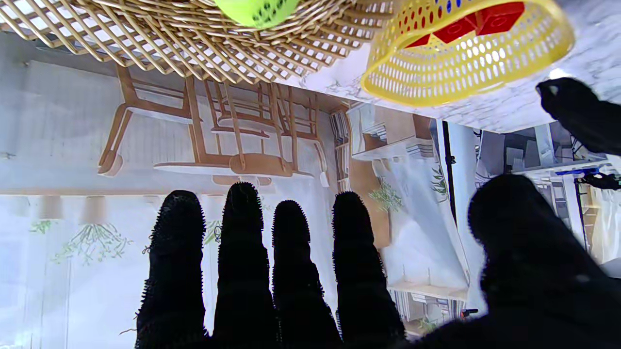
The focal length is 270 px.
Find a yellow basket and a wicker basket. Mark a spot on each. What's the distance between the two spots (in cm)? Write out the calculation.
Yellow basket: at (428, 75), depth ≈ 34.7 cm
Wicker basket: at (175, 35), depth ≈ 23.7 cm
Difference across the image ≈ 27.8 cm
Depth difference = 34.7 - 23.7 = 11.0 cm
Straight-line distance = √(difference across the image² + depth difference²) = √(27.8² + 11.0²) = 29.9 cm
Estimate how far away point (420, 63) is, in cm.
34.1
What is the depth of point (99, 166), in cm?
47.7
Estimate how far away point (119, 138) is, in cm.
50.7
